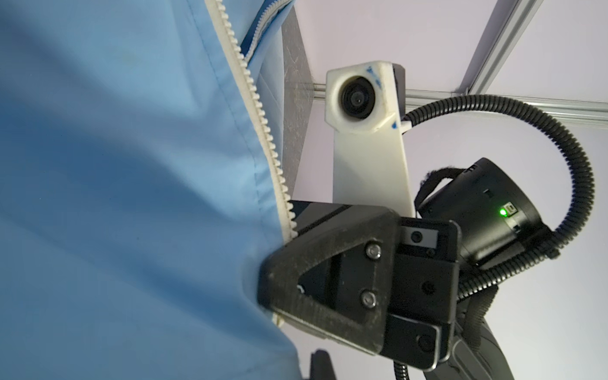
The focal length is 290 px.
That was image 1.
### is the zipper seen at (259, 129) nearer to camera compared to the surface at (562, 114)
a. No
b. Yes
b. Yes

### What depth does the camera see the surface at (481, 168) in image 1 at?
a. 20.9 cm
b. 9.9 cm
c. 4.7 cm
a. 20.9 cm

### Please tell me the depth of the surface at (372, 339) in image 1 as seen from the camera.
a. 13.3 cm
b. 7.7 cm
a. 13.3 cm

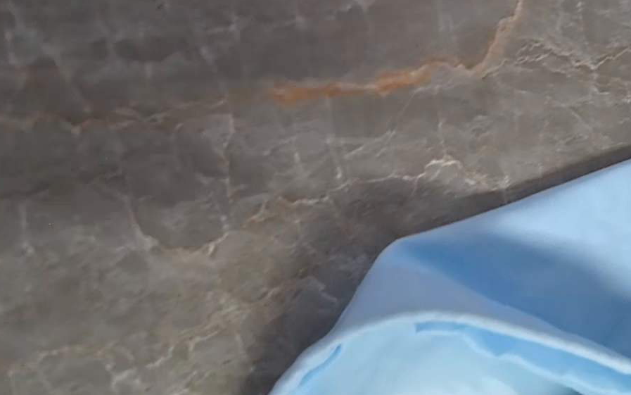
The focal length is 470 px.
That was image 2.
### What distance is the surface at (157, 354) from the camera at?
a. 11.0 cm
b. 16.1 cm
b. 16.1 cm

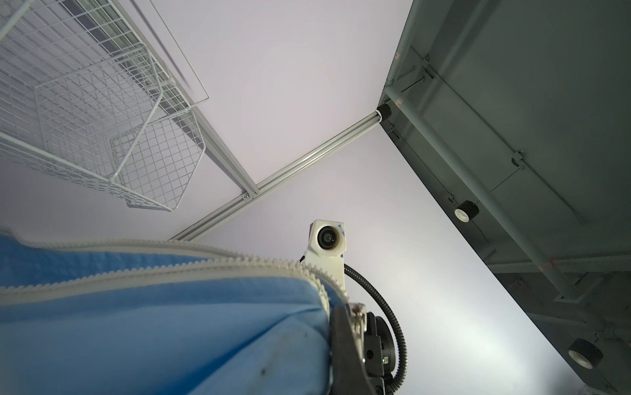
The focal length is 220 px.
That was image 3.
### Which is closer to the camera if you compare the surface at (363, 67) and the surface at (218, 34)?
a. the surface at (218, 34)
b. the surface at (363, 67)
a. the surface at (218, 34)

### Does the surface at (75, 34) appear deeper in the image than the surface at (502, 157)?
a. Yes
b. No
b. No

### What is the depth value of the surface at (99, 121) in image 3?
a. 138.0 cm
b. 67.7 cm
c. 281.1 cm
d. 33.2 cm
d. 33.2 cm

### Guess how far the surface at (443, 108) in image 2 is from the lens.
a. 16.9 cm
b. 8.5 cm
a. 16.9 cm

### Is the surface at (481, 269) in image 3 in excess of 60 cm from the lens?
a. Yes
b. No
a. Yes

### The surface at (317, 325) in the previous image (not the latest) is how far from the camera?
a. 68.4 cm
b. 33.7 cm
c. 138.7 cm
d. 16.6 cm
d. 16.6 cm

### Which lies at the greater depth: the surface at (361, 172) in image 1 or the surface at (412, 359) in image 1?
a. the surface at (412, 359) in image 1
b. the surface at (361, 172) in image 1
b. the surface at (361, 172) in image 1

